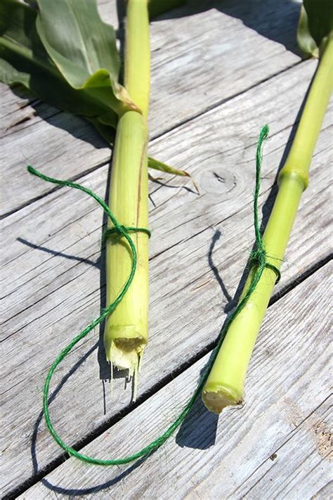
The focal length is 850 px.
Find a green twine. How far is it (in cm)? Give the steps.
Position in the image: (112, 308)
Endpoints: (83, 460), (266, 125)
Size in the image = sqrt((266 - 83)**2 + (460 - 125)**2) = 382 px
Physical size ~ 27.0 cm
Distance = focal length * physical size / size in the image = 850 * 27.0 / 382 = 60.1 cm
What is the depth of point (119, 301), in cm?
61.7
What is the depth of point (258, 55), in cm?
89.1
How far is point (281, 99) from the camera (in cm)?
83.6
